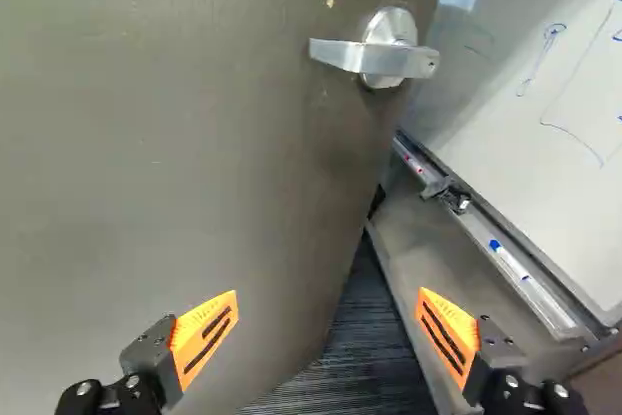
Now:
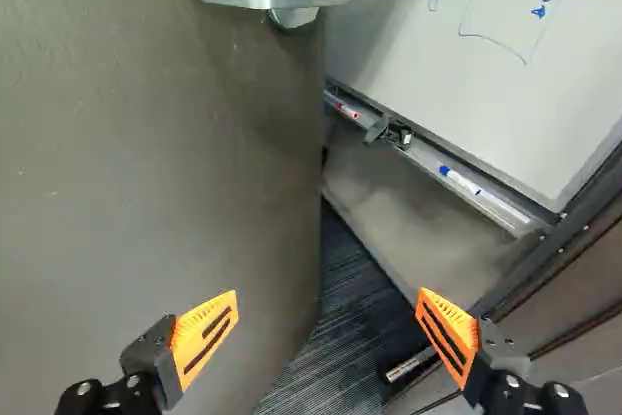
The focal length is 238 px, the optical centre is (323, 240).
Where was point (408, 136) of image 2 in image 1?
[466, 202]
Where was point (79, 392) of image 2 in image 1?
on the gripper
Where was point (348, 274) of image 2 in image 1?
[367, 318]
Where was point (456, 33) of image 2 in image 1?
[537, 121]
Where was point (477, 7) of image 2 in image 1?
[564, 102]
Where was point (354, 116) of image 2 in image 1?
[418, 171]
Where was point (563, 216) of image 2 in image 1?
[613, 332]
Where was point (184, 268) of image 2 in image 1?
[222, 252]
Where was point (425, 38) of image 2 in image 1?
[505, 118]
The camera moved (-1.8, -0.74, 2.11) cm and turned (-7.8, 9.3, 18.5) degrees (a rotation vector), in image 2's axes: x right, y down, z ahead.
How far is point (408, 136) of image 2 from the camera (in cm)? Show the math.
Match in image 1: (466, 202)
Lens distortion: small
With the camera's turn undone = (466, 202) rotated by (7.8, -9.3, -18.5) degrees = (400, 136)
Parallax in x = 400 − 408 = -8 px, too small to triangulate
Depth ≈ 69.7 cm
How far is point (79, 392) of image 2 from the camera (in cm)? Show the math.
Match in image 1: it moves with the camera, so can't triangulate
Depth ≈ 9.4 cm
